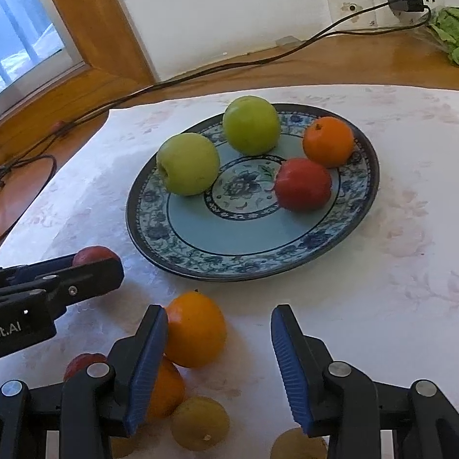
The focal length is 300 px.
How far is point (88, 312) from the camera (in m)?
0.18
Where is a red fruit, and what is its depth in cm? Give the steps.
Position in the image: (302, 182)
Opposite edges: (274, 184), (331, 184)
Size in the image = 331 - 274 = 57 px
Actual size ≈ 3.2 cm
Distance = focal length · actual size / size in the image = 300 · 3.2 / 57 = 16.8 cm
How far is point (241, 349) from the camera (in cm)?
14.0
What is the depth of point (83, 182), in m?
0.30
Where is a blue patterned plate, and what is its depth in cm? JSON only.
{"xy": [232, 232], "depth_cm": 18.5}
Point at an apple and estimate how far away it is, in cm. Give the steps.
Position in the image: (186, 160)
Opposite edges: (176, 135), (202, 192)
Size in the image = √((202 - 176)² + (192 - 135)²) = 63 px
Actual size ≈ 4.4 cm
Distance = focal length · actual size / size in the image = 300 · 4.4 / 63 = 21.0 cm
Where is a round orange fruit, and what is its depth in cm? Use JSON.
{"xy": [197, 325], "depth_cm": 12.2}
